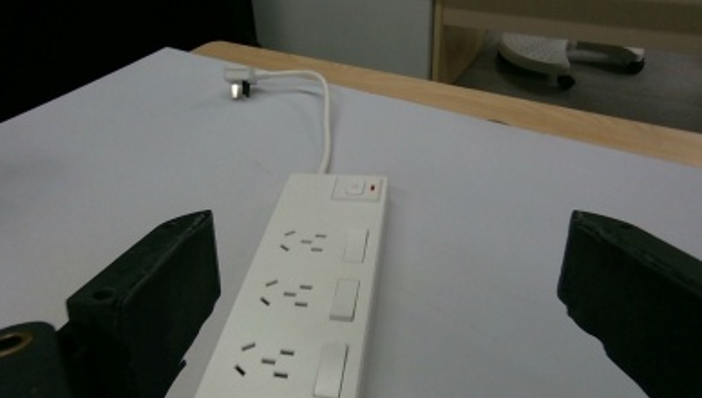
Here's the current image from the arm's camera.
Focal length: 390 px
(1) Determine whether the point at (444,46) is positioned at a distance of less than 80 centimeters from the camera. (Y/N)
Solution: N
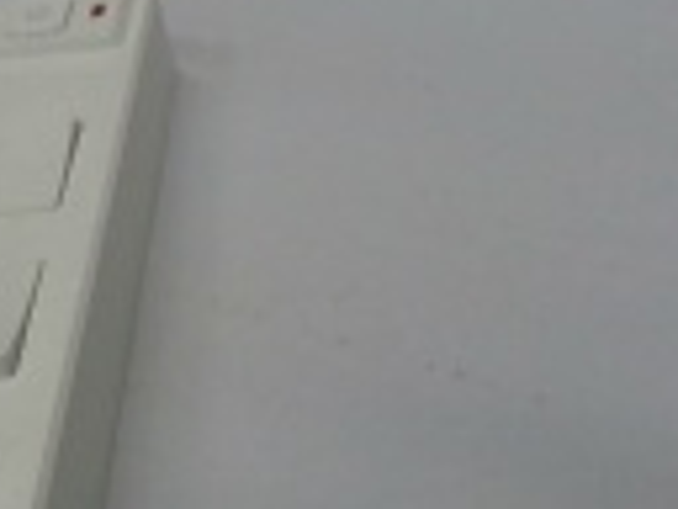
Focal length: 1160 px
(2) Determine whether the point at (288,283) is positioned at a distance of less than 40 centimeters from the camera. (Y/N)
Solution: Y
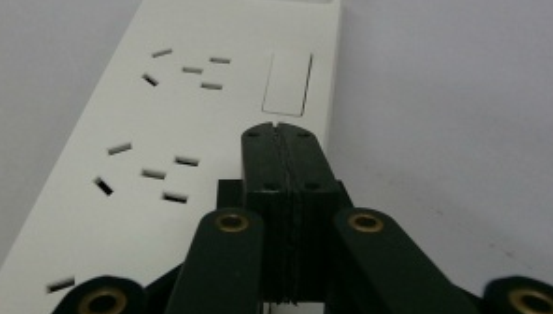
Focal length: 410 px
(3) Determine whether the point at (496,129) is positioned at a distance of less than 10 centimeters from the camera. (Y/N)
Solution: N
